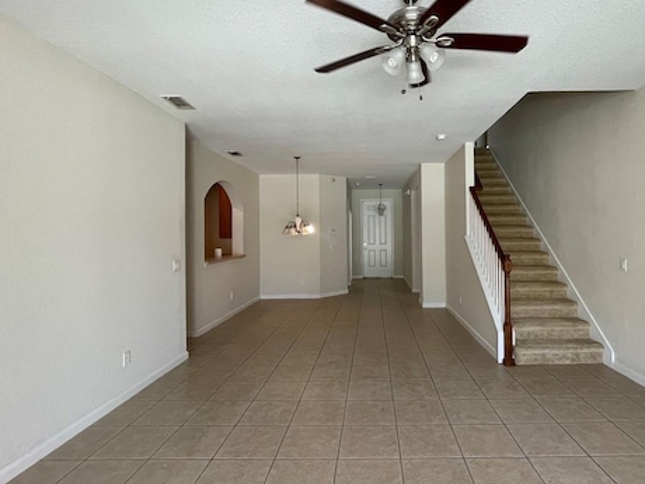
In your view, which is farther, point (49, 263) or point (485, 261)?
point (485, 261)

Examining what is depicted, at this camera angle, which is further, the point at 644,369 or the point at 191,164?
the point at 191,164

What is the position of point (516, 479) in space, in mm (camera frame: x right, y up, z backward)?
(1096, -1328, -2235)

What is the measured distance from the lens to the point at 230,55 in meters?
2.85

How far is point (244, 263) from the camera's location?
8023 millimetres

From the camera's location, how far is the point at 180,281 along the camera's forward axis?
462cm

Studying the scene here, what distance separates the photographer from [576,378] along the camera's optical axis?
12.0 feet

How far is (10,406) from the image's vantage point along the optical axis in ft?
8.59

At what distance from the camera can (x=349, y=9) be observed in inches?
68.1

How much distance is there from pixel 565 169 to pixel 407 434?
12.1 ft

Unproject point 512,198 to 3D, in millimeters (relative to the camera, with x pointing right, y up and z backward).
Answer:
(3153, 721, -6444)

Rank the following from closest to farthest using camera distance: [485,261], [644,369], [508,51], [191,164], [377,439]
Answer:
1. [508,51]
2. [377,439]
3. [644,369]
4. [485,261]
5. [191,164]

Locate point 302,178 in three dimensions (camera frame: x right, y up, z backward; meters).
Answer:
(-0.38, 1.35, -8.81)

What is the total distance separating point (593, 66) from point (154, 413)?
425 centimetres

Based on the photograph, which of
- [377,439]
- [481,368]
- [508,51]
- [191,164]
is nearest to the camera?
[508,51]

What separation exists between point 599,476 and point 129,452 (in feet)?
9.36

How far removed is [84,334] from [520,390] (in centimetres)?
348

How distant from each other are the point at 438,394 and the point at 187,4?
3.30m

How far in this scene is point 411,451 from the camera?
103 inches

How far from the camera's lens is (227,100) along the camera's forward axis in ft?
12.6

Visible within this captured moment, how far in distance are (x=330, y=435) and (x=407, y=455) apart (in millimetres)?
573

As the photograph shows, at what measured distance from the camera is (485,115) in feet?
13.5

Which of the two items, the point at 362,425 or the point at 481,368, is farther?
the point at 481,368
